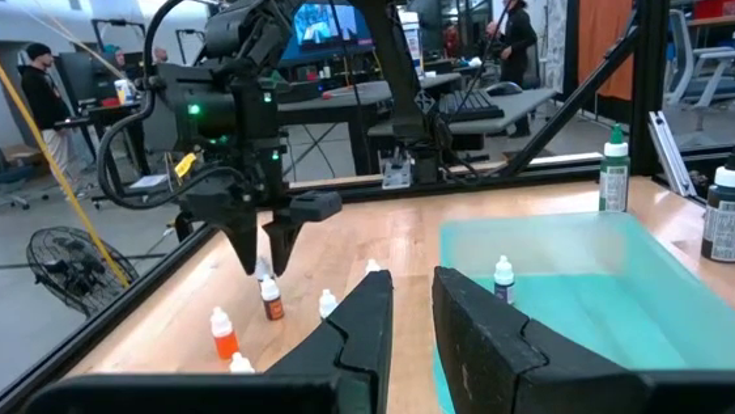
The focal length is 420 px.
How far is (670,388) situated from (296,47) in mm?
1364

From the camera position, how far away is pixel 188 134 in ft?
1.194

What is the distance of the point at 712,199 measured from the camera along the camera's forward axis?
42.7 cm

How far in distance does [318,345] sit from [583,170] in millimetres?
752

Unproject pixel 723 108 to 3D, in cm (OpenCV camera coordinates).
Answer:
(285.3, -79.1, 334.7)

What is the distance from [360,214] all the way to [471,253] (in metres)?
0.286

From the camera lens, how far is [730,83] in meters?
2.924

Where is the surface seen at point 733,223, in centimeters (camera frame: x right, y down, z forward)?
(36.1, 1.6, 41.4)

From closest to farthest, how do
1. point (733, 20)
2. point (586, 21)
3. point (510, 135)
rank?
point (510, 135), point (733, 20), point (586, 21)

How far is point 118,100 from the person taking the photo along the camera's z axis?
3655mm

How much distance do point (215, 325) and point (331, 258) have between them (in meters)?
0.207

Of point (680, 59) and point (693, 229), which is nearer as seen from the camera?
point (693, 229)

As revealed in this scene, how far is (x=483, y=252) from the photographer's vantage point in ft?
1.490

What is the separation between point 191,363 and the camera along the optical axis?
15.44 inches

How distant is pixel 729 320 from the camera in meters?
0.269

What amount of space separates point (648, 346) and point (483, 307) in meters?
0.338

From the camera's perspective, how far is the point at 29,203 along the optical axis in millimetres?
4270

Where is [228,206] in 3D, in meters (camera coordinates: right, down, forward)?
(-0.126, -0.001, 0.382)

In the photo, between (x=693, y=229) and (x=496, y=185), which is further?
(x=496, y=185)

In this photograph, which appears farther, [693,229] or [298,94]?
[298,94]

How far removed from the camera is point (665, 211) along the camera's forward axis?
0.562m

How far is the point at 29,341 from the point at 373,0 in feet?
7.823

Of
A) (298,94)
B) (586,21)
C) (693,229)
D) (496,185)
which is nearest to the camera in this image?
(693,229)
